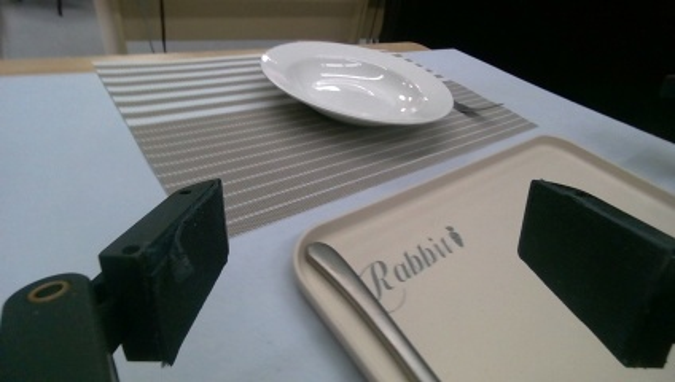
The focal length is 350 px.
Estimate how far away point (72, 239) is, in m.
0.193
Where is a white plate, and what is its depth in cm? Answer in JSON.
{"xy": [358, 83], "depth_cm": 43.8}
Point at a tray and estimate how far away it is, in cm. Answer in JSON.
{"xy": [491, 328], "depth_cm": 19.8}
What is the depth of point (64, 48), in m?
1.940
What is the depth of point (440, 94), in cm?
38.9
